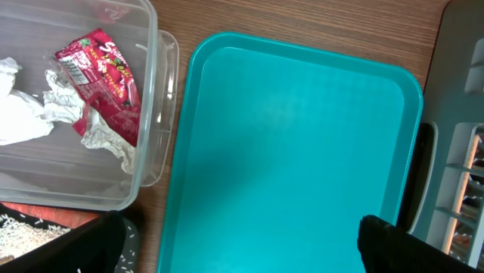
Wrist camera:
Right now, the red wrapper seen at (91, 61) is twenty-seven centimetres from the gripper tips.
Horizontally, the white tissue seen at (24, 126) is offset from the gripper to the left.
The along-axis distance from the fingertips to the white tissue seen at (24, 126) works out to eighteen centimetres.
